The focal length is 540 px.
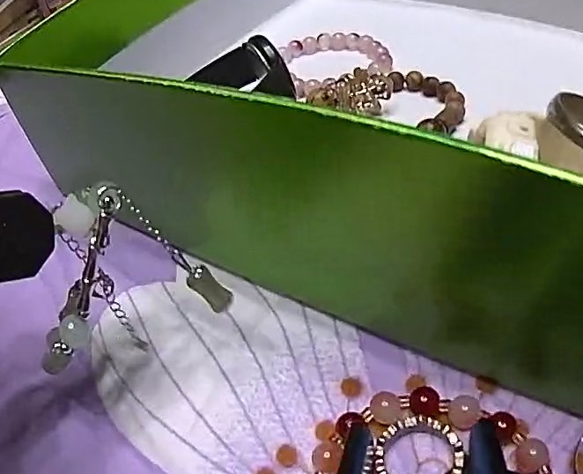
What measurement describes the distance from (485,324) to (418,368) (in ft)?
0.104

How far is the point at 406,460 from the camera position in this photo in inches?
4.77

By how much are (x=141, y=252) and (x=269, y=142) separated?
100mm

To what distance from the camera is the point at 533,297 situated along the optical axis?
0.095 m

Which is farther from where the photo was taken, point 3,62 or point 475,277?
point 3,62

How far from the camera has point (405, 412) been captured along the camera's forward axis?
129mm

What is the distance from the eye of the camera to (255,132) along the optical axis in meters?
0.111

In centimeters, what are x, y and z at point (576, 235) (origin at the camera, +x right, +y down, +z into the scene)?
(4.5, -0.1, 7.8)

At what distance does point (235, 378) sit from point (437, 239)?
7.6 cm

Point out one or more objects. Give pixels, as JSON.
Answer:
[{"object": "chain", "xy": [86, 291]}]

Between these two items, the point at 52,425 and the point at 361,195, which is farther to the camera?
the point at 52,425

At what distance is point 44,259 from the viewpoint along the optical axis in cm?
11.8

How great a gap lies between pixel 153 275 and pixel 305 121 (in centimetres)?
10.5

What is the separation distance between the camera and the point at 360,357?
0.144 meters

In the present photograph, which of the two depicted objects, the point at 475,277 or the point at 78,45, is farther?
the point at 78,45

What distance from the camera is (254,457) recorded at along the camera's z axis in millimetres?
131

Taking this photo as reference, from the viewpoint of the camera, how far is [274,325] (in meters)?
0.158

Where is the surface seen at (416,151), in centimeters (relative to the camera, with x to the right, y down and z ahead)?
(2.0, -1.5, 8.8)
